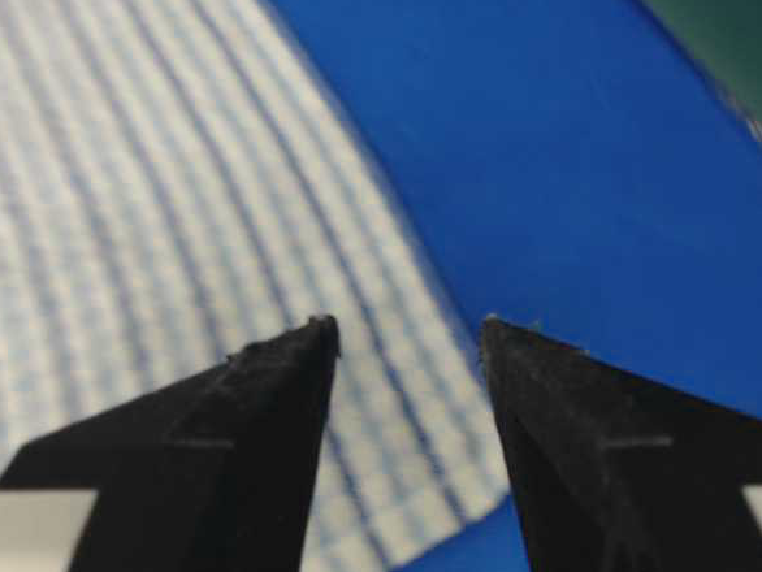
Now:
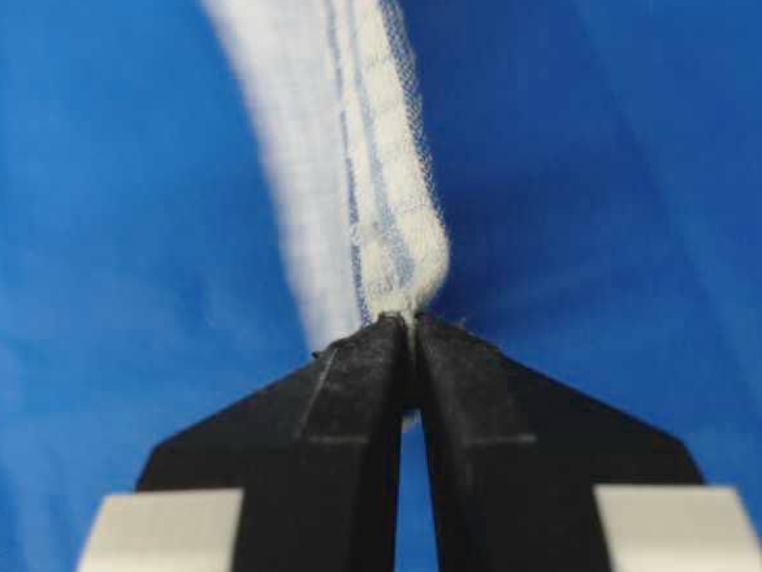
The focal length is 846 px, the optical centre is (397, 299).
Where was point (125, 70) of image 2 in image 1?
out of view
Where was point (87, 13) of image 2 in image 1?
out of view
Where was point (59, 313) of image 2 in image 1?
out of view
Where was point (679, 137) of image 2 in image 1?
[433, 267]
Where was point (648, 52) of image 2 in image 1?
[392, 189]
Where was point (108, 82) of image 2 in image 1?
out of view
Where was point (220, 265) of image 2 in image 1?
out of view
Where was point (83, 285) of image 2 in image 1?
out of view
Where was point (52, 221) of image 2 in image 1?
out of view
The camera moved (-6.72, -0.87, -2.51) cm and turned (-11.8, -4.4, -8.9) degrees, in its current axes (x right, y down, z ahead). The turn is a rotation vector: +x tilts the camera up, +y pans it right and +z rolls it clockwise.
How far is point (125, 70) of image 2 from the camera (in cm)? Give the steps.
Match in image 1: out of view, so can't triangulate
Estimated depth ≈ 35.7 cm
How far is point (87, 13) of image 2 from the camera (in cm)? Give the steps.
Match in image 1: out of view, so can't triangulate
Estimated depth ≈ 36.6 cm
